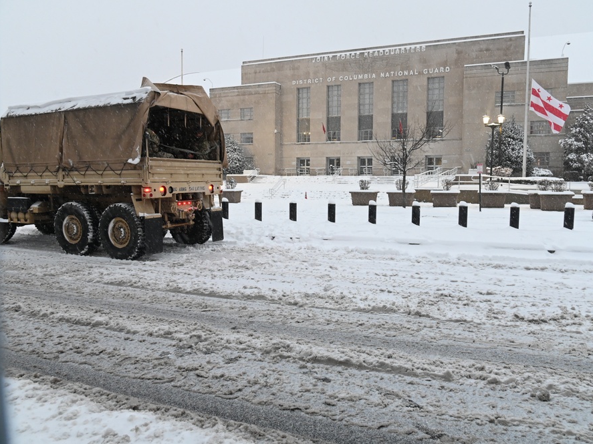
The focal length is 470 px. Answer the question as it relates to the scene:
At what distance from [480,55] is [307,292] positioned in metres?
53.9

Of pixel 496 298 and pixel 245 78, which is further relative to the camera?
pixel 245 78

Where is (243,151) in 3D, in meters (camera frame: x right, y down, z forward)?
(-6.94, -9.32, 61.97)

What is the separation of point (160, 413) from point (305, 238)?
8.78 m

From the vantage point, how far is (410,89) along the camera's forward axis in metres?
55.6

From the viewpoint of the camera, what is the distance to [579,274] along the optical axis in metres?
8.22

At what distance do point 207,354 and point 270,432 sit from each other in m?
1.54

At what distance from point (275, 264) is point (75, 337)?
4408 mm

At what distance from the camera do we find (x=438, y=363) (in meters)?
4.37

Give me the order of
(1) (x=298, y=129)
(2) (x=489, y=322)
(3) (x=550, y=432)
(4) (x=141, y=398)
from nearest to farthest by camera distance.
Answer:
(3) (x=550, y=432) → (4) (x=141, y=398) → (2) (x=489, y=322) → (1) (x=298, y=129)

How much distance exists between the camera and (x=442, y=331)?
5258 mm

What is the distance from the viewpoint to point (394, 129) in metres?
56.4

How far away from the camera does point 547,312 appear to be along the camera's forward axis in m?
5.88

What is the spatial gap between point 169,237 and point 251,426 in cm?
1030

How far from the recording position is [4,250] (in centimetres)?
1078

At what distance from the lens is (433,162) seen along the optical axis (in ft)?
176

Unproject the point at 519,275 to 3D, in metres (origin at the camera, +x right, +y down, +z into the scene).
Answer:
(3.87, 0.93, 8.08)

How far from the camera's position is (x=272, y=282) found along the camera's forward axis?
762 cm

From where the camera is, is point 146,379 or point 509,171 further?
point 509,171

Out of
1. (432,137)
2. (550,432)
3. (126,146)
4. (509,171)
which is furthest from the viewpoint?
(432,137)

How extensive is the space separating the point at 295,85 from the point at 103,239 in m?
54.9

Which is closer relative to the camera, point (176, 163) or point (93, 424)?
point (93, 424)

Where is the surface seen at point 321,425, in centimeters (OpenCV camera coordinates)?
(18, 144, 333)
